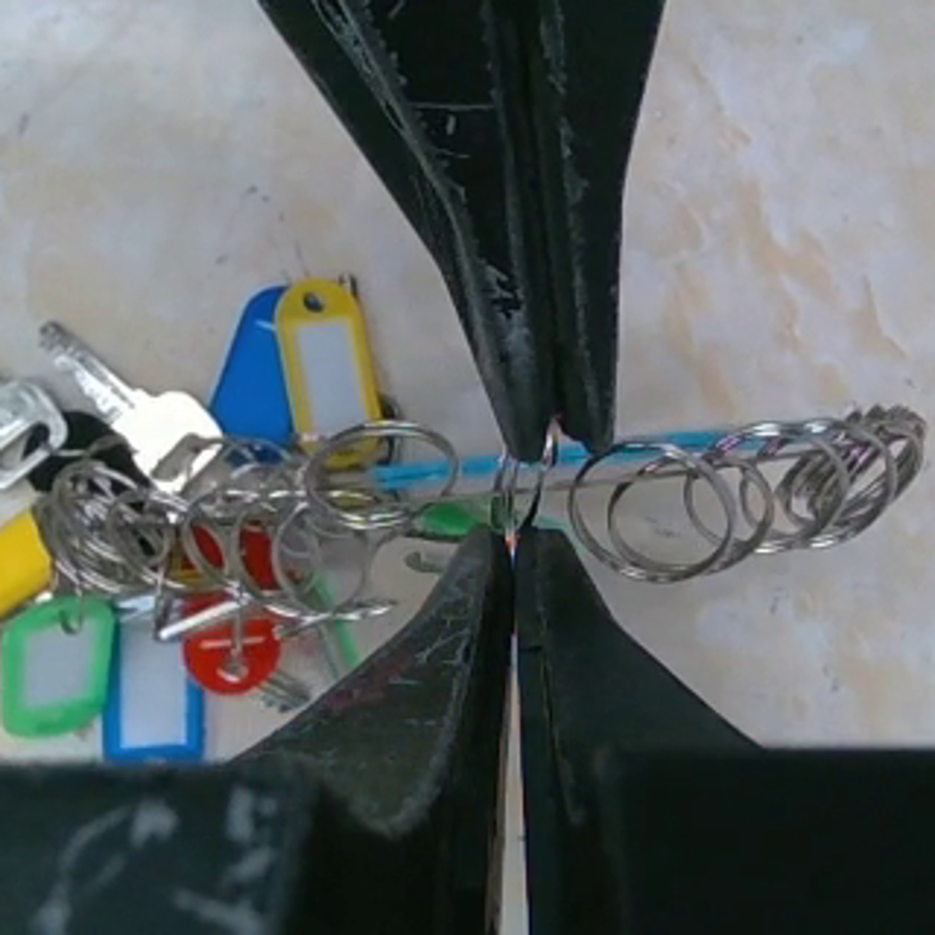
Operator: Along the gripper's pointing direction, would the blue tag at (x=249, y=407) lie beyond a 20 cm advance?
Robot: no
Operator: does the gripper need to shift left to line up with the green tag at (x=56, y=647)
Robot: yes
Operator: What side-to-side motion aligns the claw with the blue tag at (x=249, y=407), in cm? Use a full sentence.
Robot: Lining my fingers up with the blue tag at (x=249, y=407) takes a sideways move of 7.1 cm to the left.
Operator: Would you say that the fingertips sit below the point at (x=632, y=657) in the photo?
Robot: No.
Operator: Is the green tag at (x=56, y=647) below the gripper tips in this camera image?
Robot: Yes.
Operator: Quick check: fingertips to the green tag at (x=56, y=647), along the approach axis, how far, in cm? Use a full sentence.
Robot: Along the gripper's pointing direction, the green tag at (x=56, y=647) lies ahead of the fingertips by 4.1 cm.
